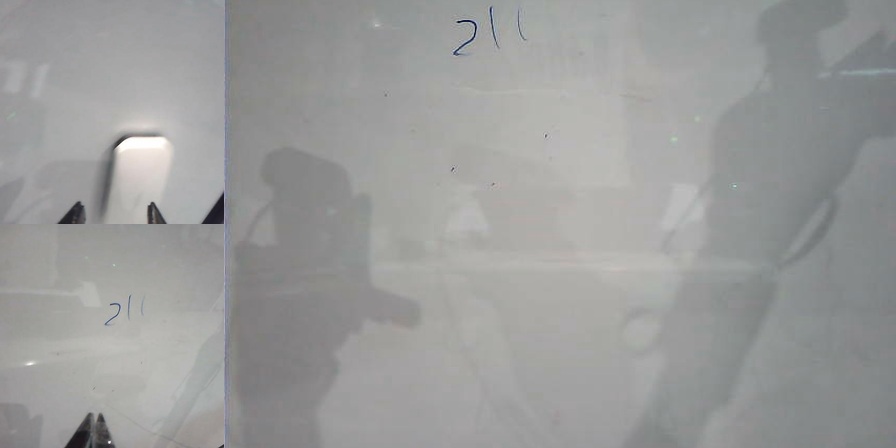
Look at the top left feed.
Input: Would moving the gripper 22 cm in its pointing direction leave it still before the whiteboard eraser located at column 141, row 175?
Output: Nope
